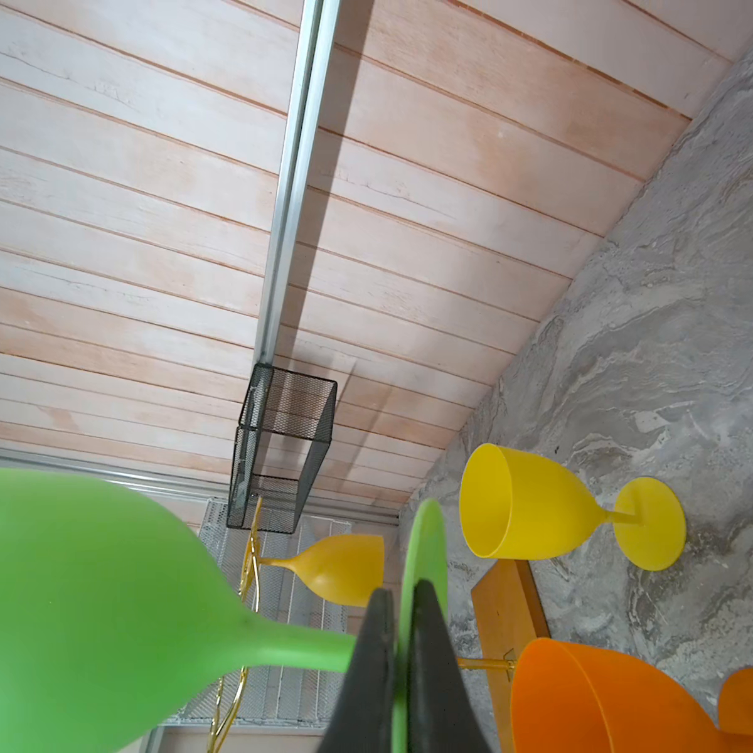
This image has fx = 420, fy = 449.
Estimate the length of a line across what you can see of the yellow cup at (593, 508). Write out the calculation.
True span ≈ 19.0 cm
Edge pixels: (460, 499), (683, 515)
Apparent span = √((683 - 460)² + (515 - 499)²) = 224 px
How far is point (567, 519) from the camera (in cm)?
32.4
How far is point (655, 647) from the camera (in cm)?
35.7
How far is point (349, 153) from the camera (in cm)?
48.3
